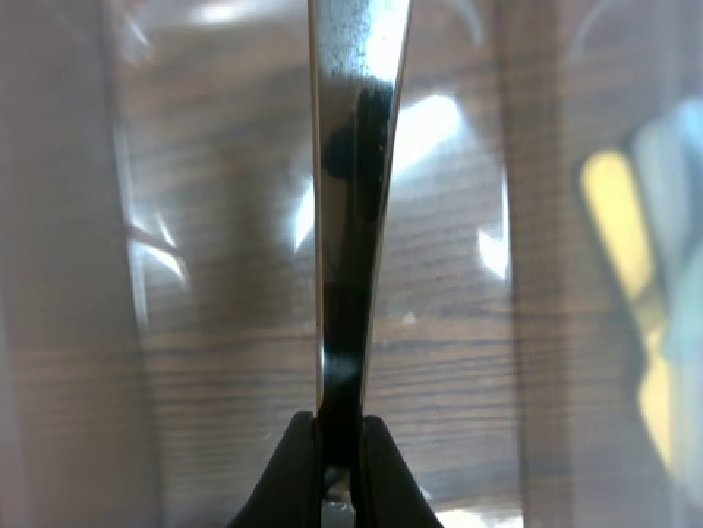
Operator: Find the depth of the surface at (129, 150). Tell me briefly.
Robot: Around 7.5 inches.
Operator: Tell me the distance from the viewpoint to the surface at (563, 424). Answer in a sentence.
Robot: It's 8.7 inches away.
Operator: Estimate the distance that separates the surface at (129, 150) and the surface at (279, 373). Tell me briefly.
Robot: About 4.3 inches apart.
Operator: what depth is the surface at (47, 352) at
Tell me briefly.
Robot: Roughly 7.5 inches from the viewpoint.
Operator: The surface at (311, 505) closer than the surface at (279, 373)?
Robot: Yes.
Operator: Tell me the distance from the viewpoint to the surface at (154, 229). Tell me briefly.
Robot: 7.6 inches, roughly.
